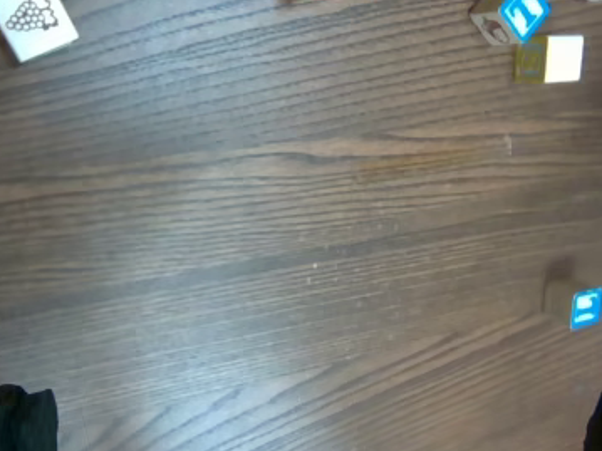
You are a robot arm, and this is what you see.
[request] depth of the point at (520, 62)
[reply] 14.8 inches
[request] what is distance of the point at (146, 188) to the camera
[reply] 12.5 inches
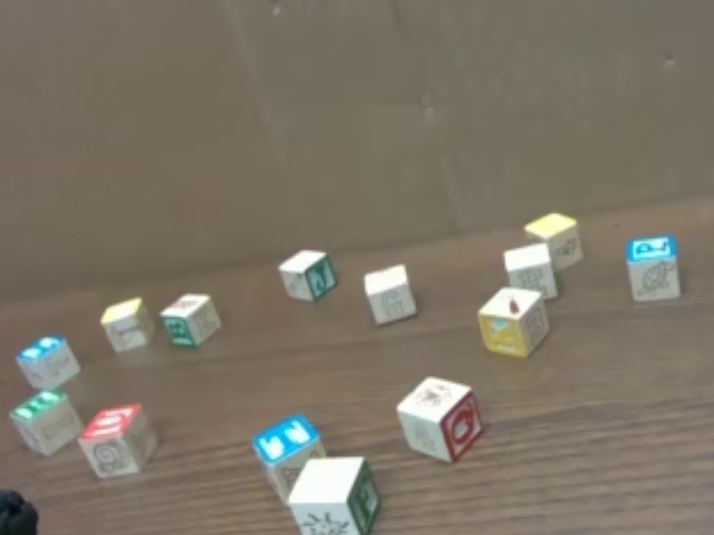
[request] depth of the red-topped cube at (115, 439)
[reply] 18.2 inches
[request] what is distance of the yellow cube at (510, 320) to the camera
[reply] 17.4 inches
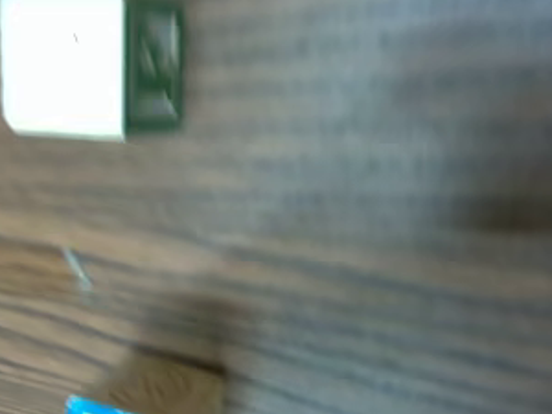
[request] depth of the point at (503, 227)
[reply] 5.3 inches
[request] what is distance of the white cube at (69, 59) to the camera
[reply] 4.8 inches
